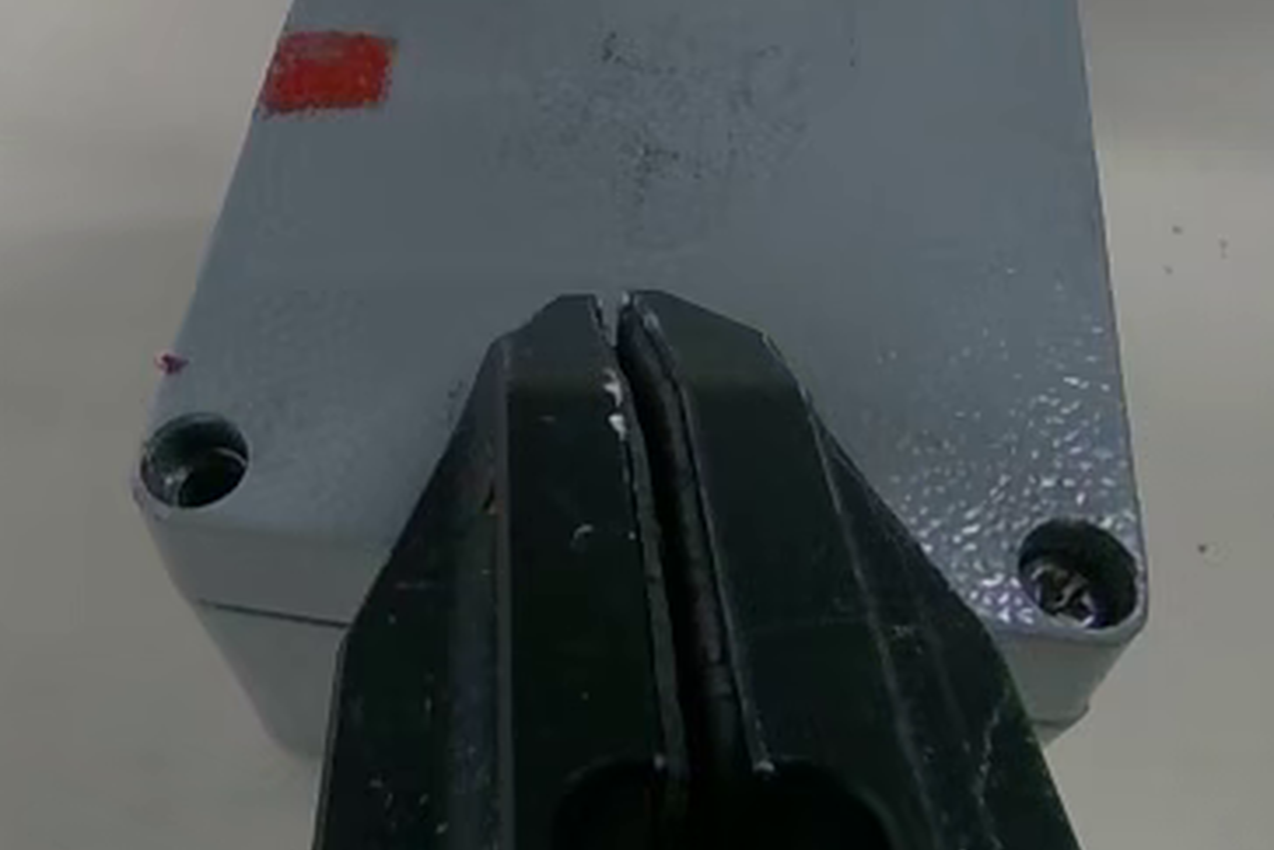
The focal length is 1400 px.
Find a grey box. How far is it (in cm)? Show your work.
Pixel: (775, 96)
Edges: (191, 306), (1108, 276)
Size in pixels = √((1108 - 191)² + (306 - 276)²) = 917 px
True size ≈ 6.9 cm
Depth = focal length × true size / size in pixels = 1400 × 6.9 / 917 = 10.5 cm
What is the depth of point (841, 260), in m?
0.106
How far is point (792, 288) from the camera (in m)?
0.104
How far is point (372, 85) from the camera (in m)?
0.117
